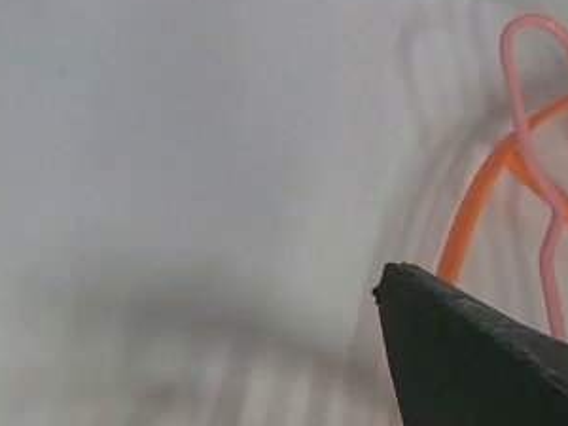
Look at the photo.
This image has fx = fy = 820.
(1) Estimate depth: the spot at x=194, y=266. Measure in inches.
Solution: 10.6
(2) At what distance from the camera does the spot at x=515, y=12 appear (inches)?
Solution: 13.6
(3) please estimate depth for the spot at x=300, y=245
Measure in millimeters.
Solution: 282
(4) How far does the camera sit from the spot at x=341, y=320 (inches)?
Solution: 10.9
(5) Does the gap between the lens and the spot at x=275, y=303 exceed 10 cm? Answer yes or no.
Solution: yes
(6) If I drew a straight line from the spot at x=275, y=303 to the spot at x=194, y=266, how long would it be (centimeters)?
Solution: 3.0
